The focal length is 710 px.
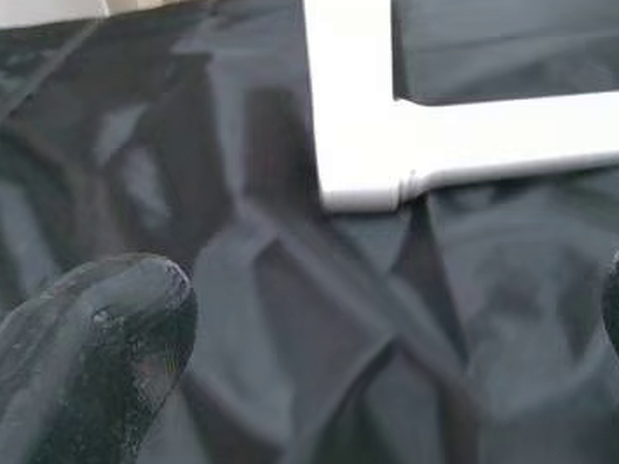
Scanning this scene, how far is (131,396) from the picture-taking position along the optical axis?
3.21 inches

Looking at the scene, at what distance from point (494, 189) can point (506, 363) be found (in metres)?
0.09

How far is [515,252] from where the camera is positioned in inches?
10.31

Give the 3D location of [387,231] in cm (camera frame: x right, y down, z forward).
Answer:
(3.1, 0.0, 28.5)

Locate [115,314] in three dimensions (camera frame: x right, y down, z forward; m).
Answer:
(-0.021, 0.009, 0.080)

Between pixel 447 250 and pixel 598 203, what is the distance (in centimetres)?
6.7

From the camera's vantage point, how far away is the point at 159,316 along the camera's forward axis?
87 mm

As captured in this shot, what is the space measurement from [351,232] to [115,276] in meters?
0.20

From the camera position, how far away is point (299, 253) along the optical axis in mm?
269

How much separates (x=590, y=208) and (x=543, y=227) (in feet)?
0.07

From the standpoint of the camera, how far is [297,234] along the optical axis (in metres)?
0.28

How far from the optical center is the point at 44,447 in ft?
0.21

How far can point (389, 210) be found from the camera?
0.30 metres

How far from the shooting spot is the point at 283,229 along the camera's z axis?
28.4cm

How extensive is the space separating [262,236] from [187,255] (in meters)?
0.03

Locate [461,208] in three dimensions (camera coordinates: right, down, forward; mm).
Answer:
(61, -9, 286)

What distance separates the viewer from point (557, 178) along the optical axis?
0.973ft

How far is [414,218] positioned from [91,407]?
0.23 m
